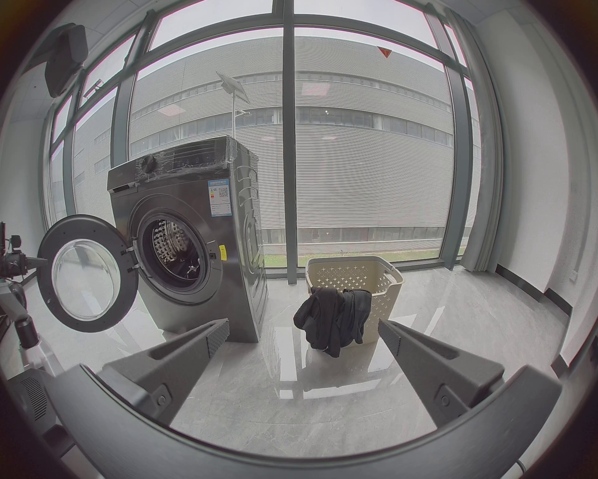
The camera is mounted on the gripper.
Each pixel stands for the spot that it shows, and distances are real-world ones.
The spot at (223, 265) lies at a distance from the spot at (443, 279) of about 159.1 centimeters.
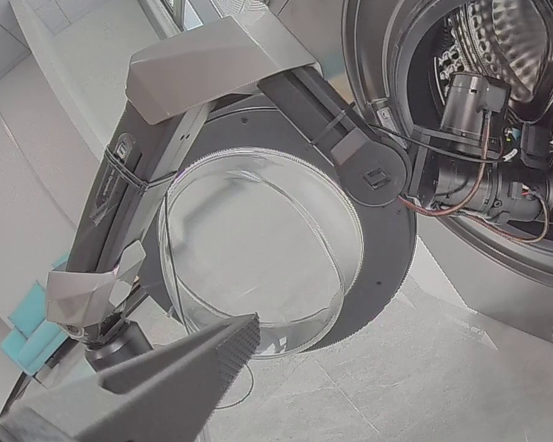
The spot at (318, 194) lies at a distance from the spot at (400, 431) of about 53.1 centimeters.
